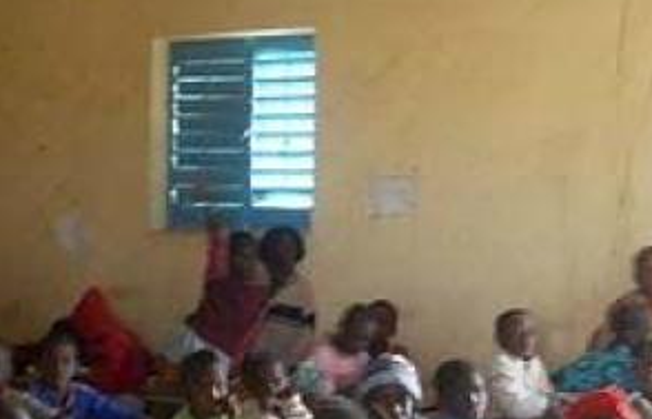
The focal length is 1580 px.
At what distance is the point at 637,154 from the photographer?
769cm

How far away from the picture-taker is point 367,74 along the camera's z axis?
8395 millimetres

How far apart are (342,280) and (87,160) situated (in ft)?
6.16

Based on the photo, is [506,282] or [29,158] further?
[29,158]

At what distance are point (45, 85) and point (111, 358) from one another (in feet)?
6.42

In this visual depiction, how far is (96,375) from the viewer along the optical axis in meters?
8.41

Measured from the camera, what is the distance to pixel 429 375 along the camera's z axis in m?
8.13

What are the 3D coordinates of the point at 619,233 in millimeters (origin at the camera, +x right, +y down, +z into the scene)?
(1431, 121, 7732)

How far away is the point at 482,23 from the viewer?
26.5ft

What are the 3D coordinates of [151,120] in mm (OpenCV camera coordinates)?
(-1007, -512, 9119)

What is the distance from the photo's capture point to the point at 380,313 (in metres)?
7.82

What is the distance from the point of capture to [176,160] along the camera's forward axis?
9102 millimetres

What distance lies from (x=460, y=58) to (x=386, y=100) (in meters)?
0.46

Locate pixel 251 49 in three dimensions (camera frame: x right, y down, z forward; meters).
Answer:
(-0.42, -0.89, 8.87)

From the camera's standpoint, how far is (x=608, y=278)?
7742 mm

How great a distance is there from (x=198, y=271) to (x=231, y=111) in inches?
36.3

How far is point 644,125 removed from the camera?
768 centimetres

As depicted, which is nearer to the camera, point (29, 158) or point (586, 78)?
point (586, 78)

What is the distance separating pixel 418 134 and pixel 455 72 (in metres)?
0.38

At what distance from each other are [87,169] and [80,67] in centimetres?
61

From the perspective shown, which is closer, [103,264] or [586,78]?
[586,78]
